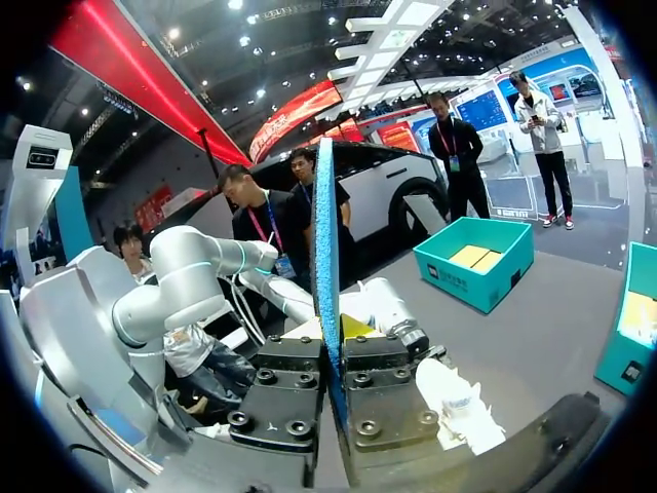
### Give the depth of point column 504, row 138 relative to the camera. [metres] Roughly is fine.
4.3 metres

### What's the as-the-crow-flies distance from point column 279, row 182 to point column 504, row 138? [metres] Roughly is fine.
6.2 metres

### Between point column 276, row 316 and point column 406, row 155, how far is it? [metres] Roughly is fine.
2.8 metres

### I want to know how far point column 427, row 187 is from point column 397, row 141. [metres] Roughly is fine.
3.8 metres

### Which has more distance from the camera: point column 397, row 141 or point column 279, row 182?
point column 397, row 141

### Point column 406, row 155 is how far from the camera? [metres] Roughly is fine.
2.8 metres

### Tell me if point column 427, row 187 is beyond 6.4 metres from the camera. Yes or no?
no

